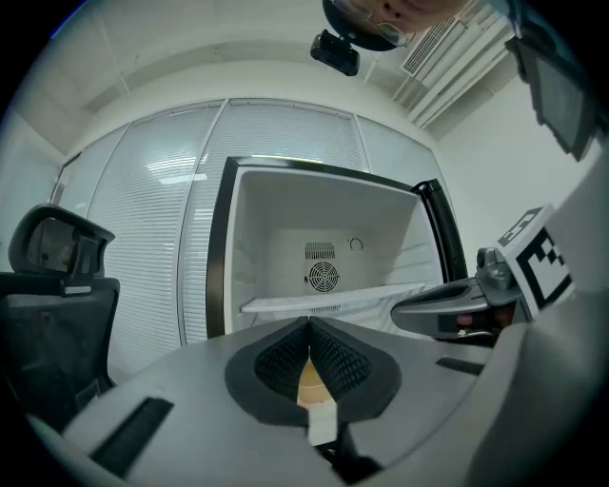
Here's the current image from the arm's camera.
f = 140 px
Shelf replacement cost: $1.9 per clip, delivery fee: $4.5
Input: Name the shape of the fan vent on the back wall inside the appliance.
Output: Round
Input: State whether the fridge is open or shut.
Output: Open
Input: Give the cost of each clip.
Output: $1.9 per clip
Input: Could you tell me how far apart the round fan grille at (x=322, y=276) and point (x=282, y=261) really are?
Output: 11.5cm
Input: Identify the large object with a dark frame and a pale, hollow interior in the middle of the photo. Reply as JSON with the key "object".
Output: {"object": "refrigerator"}
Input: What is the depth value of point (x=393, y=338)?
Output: 6.6cm
